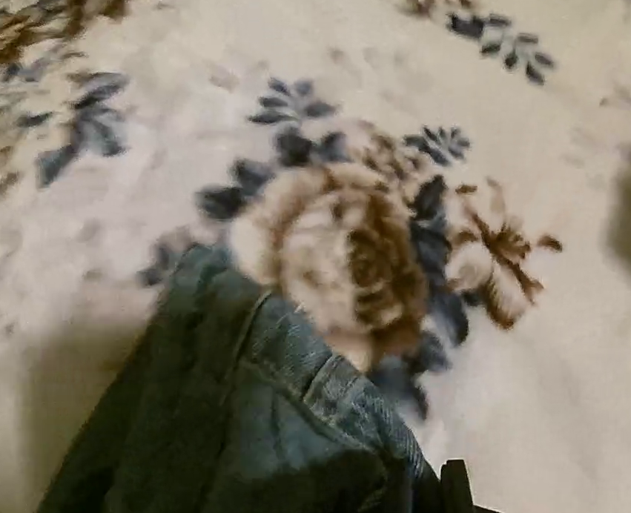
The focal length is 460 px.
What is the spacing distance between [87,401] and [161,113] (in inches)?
6.86

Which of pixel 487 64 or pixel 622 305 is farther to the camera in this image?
pixel 487 64

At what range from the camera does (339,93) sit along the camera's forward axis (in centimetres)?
26.9

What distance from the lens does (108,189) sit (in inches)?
9.86

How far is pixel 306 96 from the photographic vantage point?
0.27 metres

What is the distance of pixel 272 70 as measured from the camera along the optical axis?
281 mm

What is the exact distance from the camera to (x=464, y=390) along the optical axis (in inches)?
7.55

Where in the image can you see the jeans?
[211, 442]

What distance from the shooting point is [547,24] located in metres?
0.31

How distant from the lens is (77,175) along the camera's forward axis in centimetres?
25.7

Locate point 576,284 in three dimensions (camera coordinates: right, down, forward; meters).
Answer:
(0.135, 0.010, 0.209)

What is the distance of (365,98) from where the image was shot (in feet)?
0.88

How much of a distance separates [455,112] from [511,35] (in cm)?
11.2

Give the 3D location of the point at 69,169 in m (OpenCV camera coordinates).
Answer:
(-0.160, -0.062, 0.259)

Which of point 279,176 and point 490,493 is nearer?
point 490,493

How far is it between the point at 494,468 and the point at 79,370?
0.694 feet

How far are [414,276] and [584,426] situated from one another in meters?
0.11
